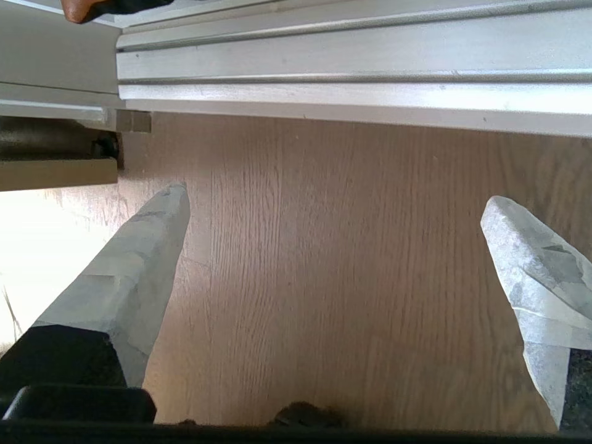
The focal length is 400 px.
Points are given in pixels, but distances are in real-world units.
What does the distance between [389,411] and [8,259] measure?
112.8cm

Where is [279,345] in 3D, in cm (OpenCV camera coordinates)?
(-2.2, 16.5, 53.2)

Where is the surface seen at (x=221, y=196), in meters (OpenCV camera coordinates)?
(-0.103, -0.036, 0.557)

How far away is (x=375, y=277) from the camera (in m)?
0.43

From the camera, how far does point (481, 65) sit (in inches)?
10.59

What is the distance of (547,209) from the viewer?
32.1 centimetres

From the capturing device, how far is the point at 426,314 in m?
0.40

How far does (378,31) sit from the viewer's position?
1.015ft

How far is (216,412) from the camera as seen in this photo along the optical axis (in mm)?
637

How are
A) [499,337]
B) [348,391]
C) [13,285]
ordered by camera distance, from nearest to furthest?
[499,337] → [348,391] → [13,285]

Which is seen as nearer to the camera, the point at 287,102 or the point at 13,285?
the point at 287,102

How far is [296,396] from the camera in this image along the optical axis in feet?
1.72

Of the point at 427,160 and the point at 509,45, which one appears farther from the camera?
the point at 427,160

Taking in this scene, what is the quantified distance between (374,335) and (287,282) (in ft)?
0.42

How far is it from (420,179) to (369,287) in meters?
0.13

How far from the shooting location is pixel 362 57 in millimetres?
320

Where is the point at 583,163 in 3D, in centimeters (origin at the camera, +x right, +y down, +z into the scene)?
(22.1, -4.5, 30.1)

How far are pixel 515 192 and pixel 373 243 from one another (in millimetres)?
145

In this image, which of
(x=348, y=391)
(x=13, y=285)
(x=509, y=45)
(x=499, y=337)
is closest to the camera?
(x=509, y=45)

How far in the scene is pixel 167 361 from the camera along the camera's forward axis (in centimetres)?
70.2

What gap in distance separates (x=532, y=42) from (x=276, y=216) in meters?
0.32

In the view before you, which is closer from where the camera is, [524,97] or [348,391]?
[524,97]

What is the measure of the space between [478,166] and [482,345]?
166 mm
